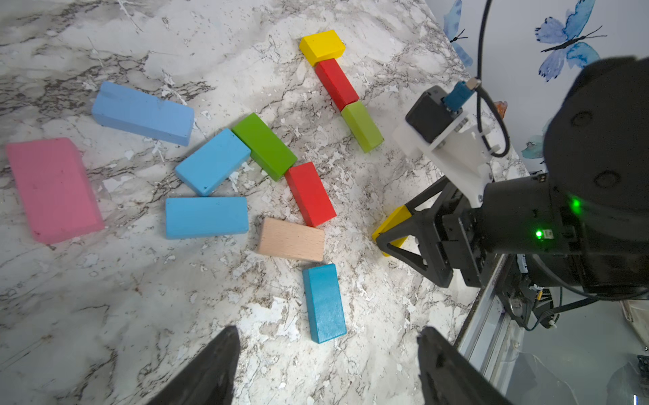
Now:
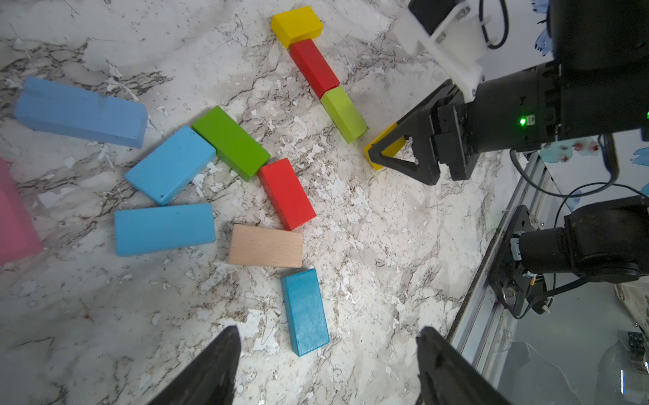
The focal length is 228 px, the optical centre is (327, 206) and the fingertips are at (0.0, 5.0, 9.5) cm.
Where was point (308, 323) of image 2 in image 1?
[328, 313]
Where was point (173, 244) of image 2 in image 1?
[211, 231]
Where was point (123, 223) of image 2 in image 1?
[172, 210]
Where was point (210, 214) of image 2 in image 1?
[245, 206]
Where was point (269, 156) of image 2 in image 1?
[296, 159]
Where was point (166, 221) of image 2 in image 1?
[207, 210]
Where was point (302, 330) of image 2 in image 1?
[321, 319]
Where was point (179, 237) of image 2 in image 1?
[217, 225]
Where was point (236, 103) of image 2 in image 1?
[268, 112]
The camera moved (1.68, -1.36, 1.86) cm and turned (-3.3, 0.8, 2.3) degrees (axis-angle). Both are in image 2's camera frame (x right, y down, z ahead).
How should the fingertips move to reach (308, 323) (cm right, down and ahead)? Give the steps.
In image 1: (328, 313)
Lens distortion: small
Corrected for the turn = (328, 313) rotated by (3.3, -0.8, -2.3) degrees = (329, 297)
Disparity in y = 297 - 323 = -26 px
Pixels from centre = 297 - 206 = 91 px
Depth = (focal length * move down - pixels from centre * move ahead) / disparity = (228 * (-1.36) - 91 * 1.86) / (-26) = (-310.08 - 169.26) / (-26) = -479.34 / (-26) = 18.4 cm
Right of the camera ≈ -1.5 cm
Down from the camera ≈ 8.9 cm
Offset = (right, down, depth) - fingertips = (-1.5, 8.9, 18.4) - (0.0, 5.0, 9.5) = (-1.5, 3.9, 8.9) cm
Between the fingers? no
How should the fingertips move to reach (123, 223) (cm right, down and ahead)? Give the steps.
In image 1: (172, 210)
Lens distortion: small
Corrected for the turn = (172, 210) rotated by (3.3, -0.8, -2.3) degrees = (167, 203)
Disparity in x = 167 - 123 = 44 px
Pixels from centre = 167 - 327 = -160 px
Depth = (focal length * move right - pixels from centre * move ahead) / disparity = (228 * 1.68 - (-160) * 1.86) / 44 = (383.04 - (-297.6)) / 44 = 680.64 / 44 = 15.5 cm
Right of the camera = (x - centre x) * depth / focal length = (123 - 327) * 15.5 / 228 = -13.9 cm
Down from the camera = (y - centre y) * depth / focal length = (223 - 206) * 15.5 / 228 = 1.2 cm
Offset = (right, down, depth) - fingertips = (-13.9, 1.2, 15.5) - (0.0, 5.0, 9.5) = (-13.9, -3.8, 6.0) cm
Between the fingers? no
